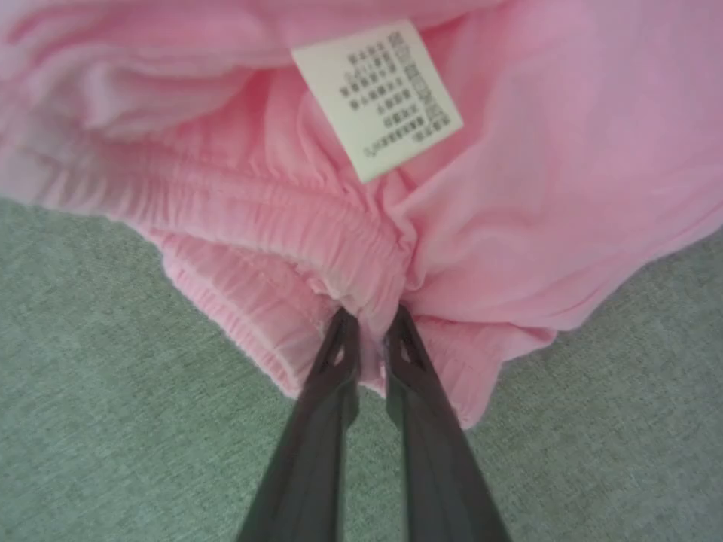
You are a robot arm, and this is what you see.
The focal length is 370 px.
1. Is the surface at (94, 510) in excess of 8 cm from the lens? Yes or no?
Yes
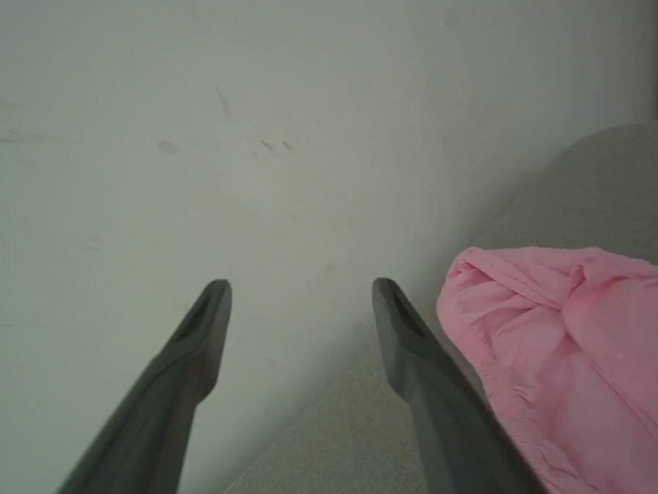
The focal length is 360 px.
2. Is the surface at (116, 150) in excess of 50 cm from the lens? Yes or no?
No
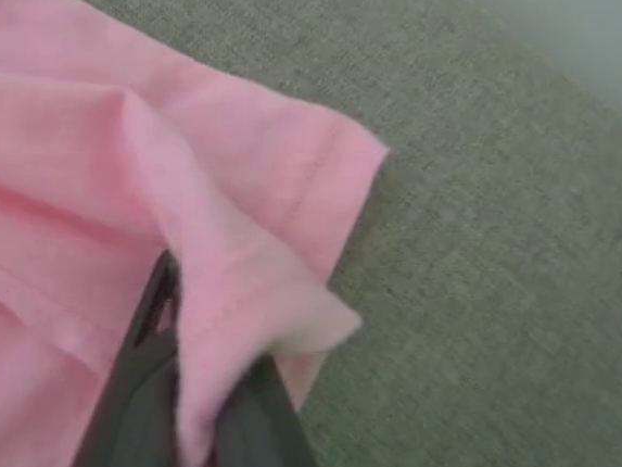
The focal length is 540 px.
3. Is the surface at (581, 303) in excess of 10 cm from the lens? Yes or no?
Yes
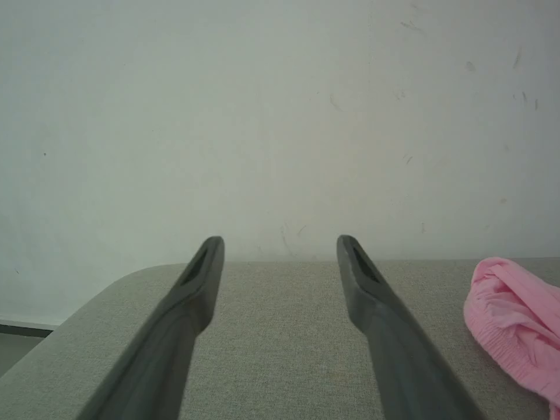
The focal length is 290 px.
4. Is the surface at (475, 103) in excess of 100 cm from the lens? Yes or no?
No
